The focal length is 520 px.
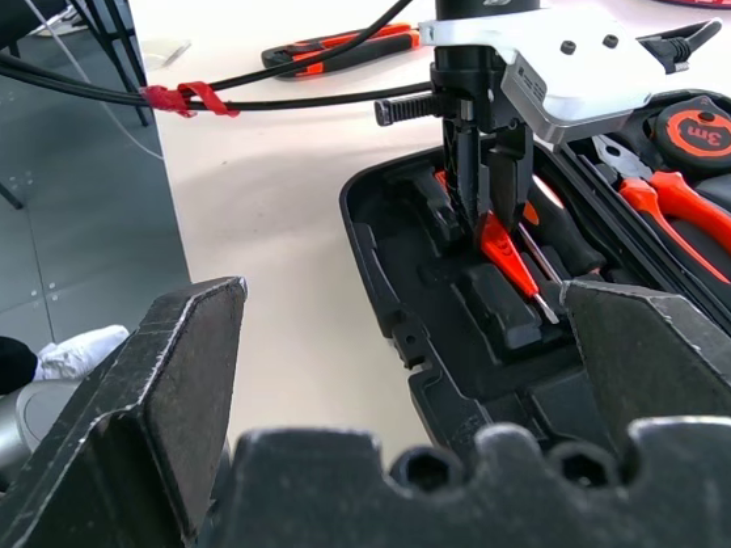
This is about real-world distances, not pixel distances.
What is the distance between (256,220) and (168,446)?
0.273 m

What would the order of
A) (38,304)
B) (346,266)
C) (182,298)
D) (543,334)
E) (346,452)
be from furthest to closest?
(38,304) > (346,266) > (543,334) > (182,298) > (346,452)

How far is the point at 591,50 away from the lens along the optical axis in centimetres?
17.7

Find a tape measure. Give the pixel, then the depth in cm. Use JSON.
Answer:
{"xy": [697, 133], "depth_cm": 31.3}

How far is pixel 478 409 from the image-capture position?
22.1cm

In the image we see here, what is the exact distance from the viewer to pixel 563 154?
1.008 feet

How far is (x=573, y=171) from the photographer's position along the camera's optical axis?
30.0 centimetres

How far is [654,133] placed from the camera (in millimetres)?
319

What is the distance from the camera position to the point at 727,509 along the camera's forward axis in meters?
0.044

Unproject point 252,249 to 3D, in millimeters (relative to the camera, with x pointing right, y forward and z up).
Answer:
(-68, 312, 15)

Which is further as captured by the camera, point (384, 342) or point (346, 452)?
point (384, 342)

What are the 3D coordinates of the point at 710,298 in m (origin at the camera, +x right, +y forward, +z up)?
(0.160, 0.235, -0.011)

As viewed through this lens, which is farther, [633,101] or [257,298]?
[257,298]

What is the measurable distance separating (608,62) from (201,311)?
0.164 m

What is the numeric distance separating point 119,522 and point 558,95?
169 millimetres

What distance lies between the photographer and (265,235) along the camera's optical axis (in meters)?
0.318

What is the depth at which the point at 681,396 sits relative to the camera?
6.6cm
